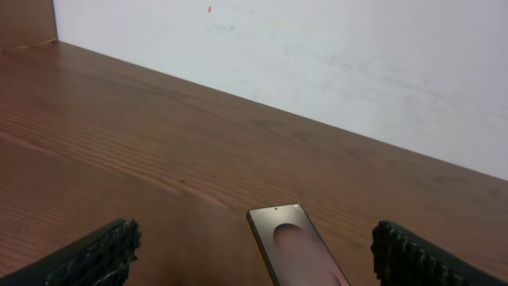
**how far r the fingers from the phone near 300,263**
203mm.

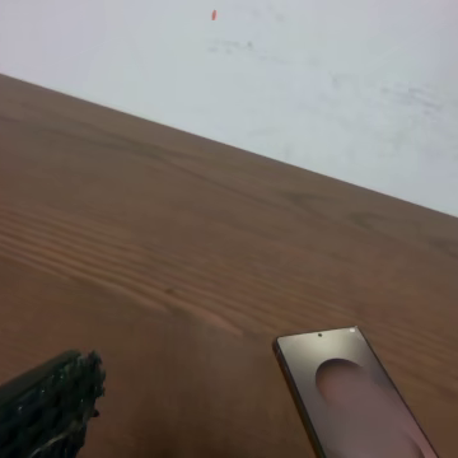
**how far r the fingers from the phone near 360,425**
202mm.

